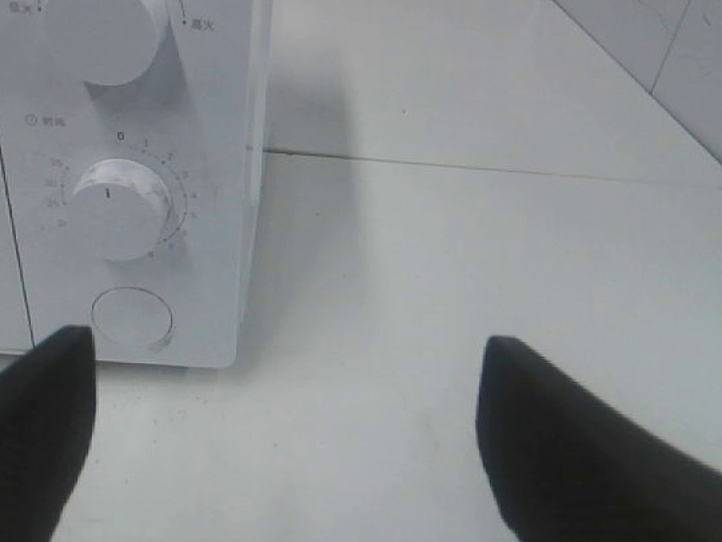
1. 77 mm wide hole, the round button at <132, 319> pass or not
Yes.
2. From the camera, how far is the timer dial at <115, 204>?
Around 248 mm.
